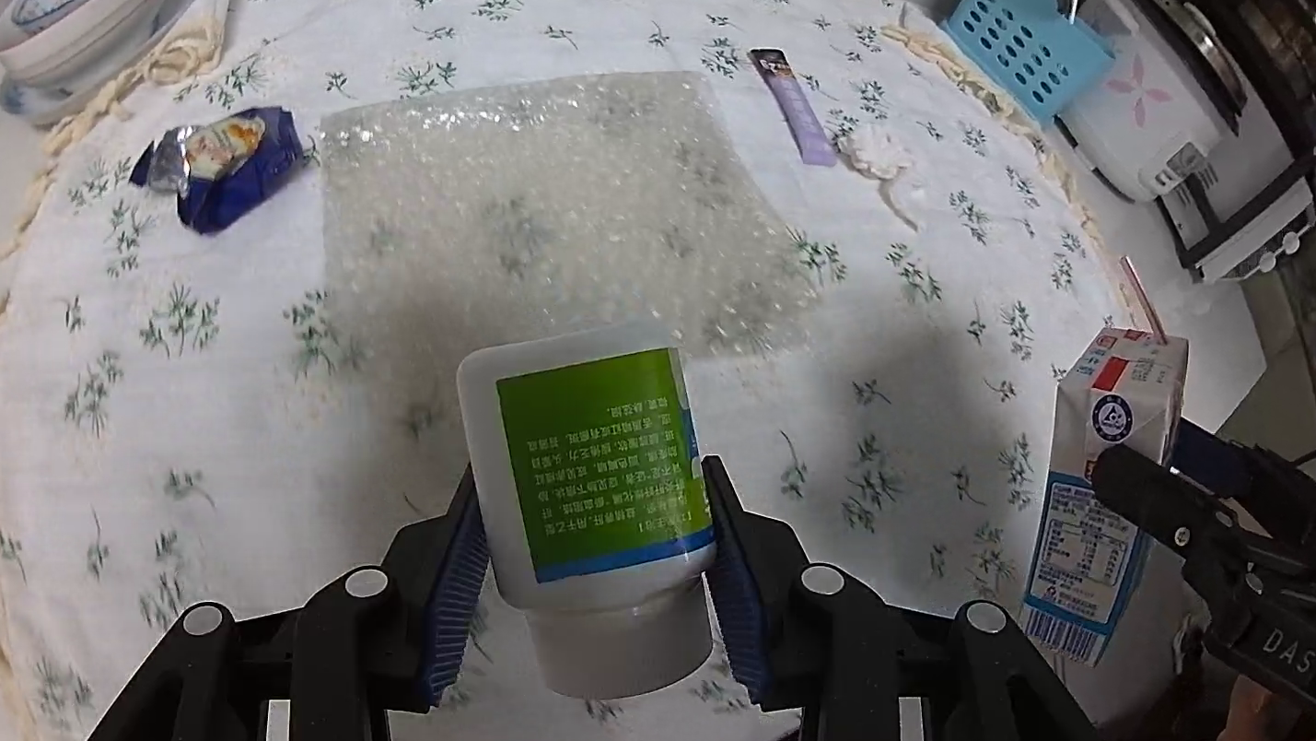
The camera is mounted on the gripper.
The bottle: how wide in inches? approximately 1.5 inches
Which is the more faraway one, the bottle or the small purple wrapper @ (809, 134)? the small purple wrapper
